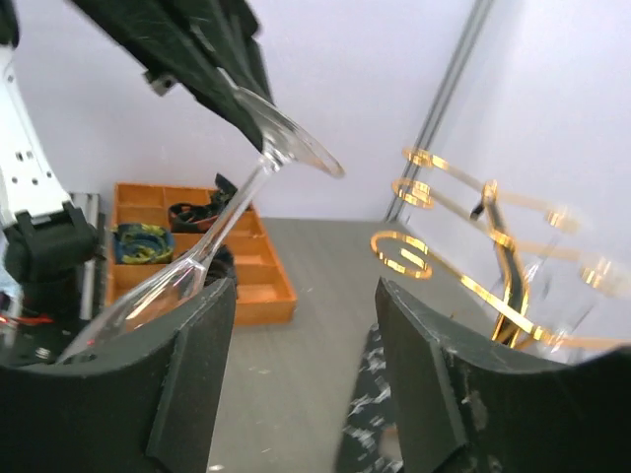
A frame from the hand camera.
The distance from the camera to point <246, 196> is 7.9 inches.
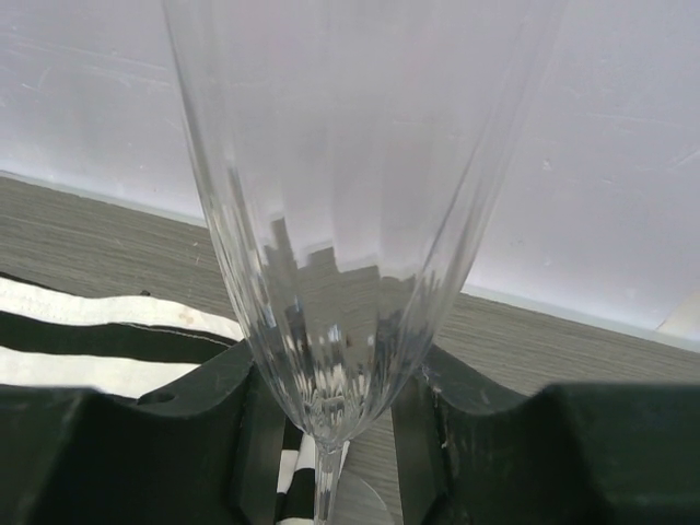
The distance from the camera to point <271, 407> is 4.1 inches.
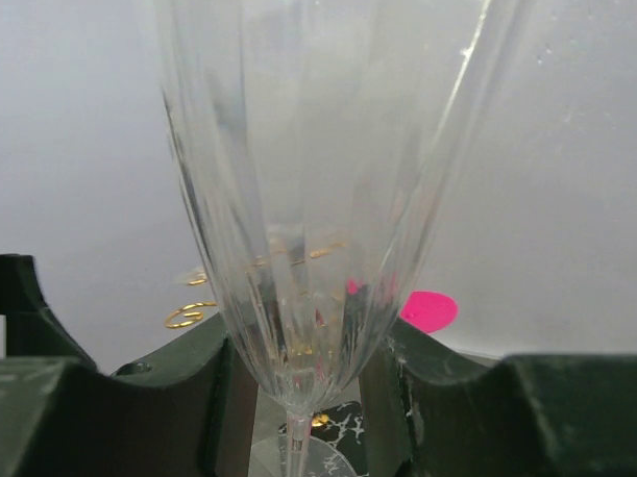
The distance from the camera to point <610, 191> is 20.6 inches.
